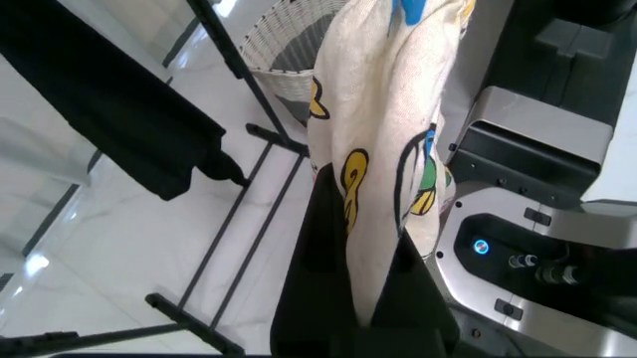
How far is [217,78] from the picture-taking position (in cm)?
144.3

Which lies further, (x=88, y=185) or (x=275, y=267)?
(x=88, y=185)

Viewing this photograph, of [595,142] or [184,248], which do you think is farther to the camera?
[184,248]

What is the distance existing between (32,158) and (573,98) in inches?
61.65

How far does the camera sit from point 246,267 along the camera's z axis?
112.9 cm

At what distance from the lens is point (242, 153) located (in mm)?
1289

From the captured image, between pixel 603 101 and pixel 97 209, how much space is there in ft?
5.19

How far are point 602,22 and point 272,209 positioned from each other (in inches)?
38.99

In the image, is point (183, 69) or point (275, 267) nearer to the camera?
point (275, 267)

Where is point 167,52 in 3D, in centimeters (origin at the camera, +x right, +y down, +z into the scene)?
(-70.1, -60.7, 148.9)

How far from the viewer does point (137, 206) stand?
129.3cm

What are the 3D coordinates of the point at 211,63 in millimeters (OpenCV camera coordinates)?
(-491, -549, 1480)

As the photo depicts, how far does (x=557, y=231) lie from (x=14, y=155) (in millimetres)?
1543

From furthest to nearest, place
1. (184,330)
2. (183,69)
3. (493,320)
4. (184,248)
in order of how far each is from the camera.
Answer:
(183,69)
(184,248)
(184,330)
(493,320)

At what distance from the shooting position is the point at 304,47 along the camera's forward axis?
107.8 cm

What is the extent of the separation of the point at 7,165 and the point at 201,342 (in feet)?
3.08

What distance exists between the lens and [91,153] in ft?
4.50

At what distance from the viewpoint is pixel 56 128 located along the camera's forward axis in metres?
1.23

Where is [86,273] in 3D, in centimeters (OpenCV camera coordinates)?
(-90.0, 35.8, 123.5)

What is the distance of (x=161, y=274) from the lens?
1.18 meters

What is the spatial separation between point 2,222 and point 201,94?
89.3 cm

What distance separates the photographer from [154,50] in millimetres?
1442

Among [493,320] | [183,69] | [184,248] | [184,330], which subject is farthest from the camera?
[183,69]
